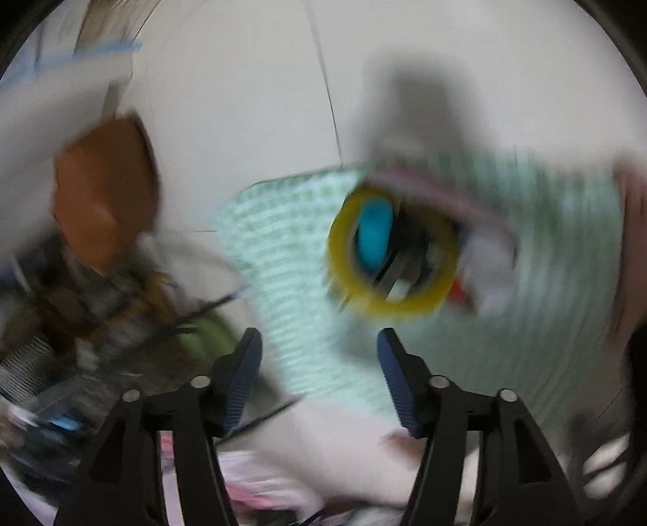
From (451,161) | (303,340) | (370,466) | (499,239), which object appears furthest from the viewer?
(370,466)

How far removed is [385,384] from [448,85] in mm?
538

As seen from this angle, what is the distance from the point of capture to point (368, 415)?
1.942ft

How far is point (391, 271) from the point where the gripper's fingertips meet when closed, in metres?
0.111

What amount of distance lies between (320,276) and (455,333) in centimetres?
24.8

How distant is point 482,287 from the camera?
0.161 metres

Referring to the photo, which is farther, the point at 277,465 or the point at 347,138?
the point at 277,465

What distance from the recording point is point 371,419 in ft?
1.960

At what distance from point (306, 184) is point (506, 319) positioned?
13.91 inches

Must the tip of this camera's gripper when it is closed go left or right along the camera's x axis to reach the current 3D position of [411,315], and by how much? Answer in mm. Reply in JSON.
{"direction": "right", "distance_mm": 73}

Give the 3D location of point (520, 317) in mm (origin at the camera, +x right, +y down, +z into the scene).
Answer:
(287, 65, 260)

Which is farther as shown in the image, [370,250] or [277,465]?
[277,465]

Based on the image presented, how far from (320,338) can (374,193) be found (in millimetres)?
390

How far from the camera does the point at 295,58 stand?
0.263m

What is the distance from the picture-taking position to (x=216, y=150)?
1.438ft

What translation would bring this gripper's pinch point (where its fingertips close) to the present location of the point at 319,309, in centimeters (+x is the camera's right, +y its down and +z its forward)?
(0.3, 3.7, 35.3)

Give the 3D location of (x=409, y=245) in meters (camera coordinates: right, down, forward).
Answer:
(0.081, -0.023, 0.208)

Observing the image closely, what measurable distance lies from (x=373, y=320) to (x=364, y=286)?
0.827ft

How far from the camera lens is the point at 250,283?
0.529 meters

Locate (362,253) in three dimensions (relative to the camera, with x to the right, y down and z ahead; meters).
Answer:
(0.036, -0.014, 0.194)

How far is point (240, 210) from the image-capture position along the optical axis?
17.81 inches

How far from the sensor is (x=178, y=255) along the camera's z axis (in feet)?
2.580

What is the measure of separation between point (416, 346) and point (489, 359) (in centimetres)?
13.2

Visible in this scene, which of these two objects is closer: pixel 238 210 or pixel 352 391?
pixel 238 210

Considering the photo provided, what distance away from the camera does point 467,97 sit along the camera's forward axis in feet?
0.617

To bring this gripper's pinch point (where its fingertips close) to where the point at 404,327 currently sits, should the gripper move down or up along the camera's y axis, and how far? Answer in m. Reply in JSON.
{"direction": "down", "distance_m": 0.054}

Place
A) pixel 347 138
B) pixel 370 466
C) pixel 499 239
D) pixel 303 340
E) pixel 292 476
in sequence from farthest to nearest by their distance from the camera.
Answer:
pixel 292 476 → pixel 370 466 → pixel 303 340 → pixel 347 138 → pixel 499 239
